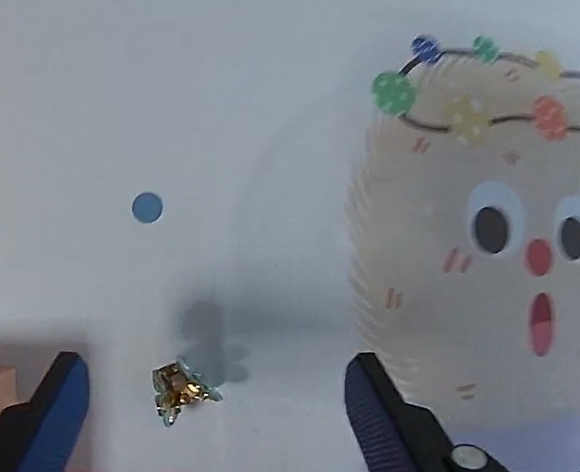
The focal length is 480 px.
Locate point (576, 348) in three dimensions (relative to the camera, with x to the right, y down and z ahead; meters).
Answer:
(0.129, 0.048, 0.179)

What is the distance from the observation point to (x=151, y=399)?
0.502 feet

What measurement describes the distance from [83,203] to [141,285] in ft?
0.116

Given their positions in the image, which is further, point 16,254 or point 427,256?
point 427,256

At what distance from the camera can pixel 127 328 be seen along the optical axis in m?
0.154

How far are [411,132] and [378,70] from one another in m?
0.027

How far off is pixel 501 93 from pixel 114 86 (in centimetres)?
15.6

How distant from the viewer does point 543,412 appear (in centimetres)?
17.5

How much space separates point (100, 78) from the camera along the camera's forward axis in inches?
6.24

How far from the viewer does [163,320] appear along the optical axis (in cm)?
15.6

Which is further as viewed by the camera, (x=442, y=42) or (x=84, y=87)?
(x=442, y=42)

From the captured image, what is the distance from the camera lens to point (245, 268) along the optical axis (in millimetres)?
161

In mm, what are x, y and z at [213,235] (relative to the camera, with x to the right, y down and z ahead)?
(-26, 0, 160)

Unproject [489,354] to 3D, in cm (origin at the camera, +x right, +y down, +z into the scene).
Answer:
(8.0, 4.5, 17.2)

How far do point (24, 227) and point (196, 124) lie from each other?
72 mm

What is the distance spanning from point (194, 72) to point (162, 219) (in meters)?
0.055

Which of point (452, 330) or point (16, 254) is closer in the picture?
point (16, 254)

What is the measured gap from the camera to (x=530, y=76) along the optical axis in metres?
0.185

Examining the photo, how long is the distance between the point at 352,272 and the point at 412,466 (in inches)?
3.79

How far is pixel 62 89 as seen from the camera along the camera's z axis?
0.512ft

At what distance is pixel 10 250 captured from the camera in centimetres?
14.9
